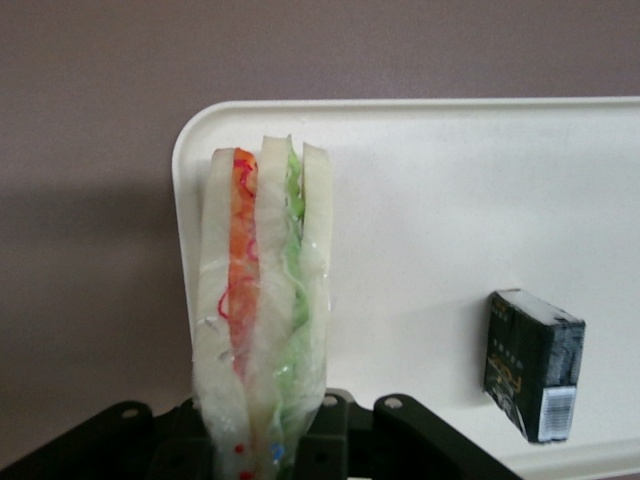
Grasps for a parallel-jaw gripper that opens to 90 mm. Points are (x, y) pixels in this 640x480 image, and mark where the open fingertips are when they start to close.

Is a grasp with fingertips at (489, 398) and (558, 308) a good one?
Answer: No

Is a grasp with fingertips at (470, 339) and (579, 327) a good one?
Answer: Yes

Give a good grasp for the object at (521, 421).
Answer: [[470, 329], [581, 312]]

